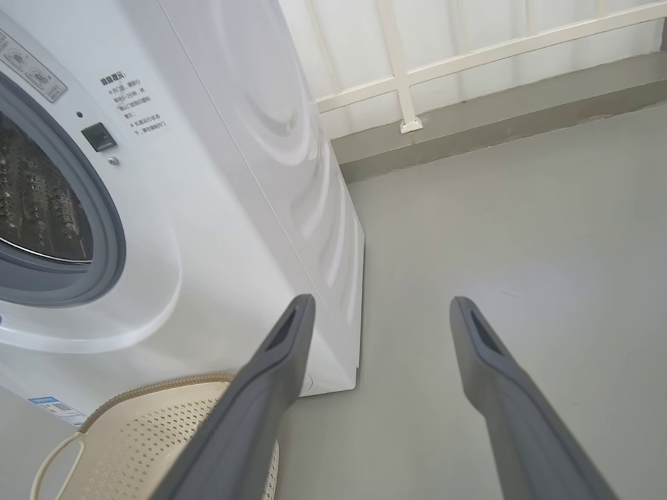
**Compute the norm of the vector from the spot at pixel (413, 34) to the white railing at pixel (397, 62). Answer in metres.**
0.096

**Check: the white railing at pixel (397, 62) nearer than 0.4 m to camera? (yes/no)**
no

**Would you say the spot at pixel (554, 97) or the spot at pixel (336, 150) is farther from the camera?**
spot at pixel (336, 150)

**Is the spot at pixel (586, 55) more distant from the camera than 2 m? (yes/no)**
no

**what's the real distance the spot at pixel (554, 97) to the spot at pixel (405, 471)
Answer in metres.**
1.059

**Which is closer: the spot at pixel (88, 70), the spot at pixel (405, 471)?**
spot at pixel (88, 70)

